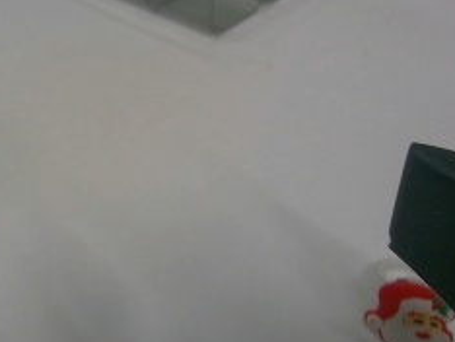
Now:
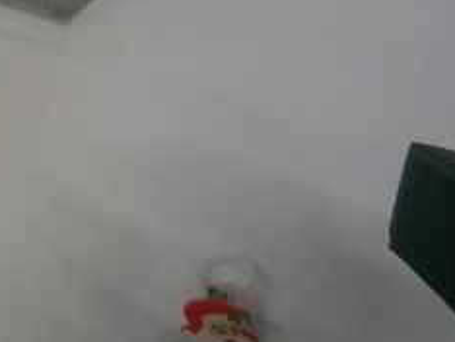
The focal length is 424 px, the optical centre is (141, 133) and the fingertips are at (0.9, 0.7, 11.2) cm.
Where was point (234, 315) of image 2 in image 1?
[440, 304]
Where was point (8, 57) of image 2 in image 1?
[160, 56]
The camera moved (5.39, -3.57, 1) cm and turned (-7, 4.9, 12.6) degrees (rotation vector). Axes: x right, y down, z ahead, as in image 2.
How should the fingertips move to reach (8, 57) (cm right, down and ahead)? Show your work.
Match in image 1: (160, 56)
Lens distortion: small
Without the rotation = (160, 56) rotated by (7, -4.9, -12.6) degrees = (100, 3)
Shift in x = 100 - 8 = 92 px
Pixels from centre = 100 - 141 = -41 px
Depth = (focal length * move right - pixels from centre * move ahead) / shift = (424 * 5.39 - (-41) * 1) / 92 = (2285.36 - (-41)) / 92 = 2326.36 / 92 = 25.3 cm
Right of the camera = (x - centre x) * depth / focal length = (8 - 141) * 25.3 / 424 = -7.9 cm
Down from the camera = (y - centre y) * depth / focal length = (57 - 133) * 25.3 / 424 = -4.5 cm
Offset = (right, down, depth) - fingertips = (-7.9, -4.5, 25.3) - (0.9, 0.7, 11.2) = (-8.8, -5.2, 14.1) cm
Between the fingers? no
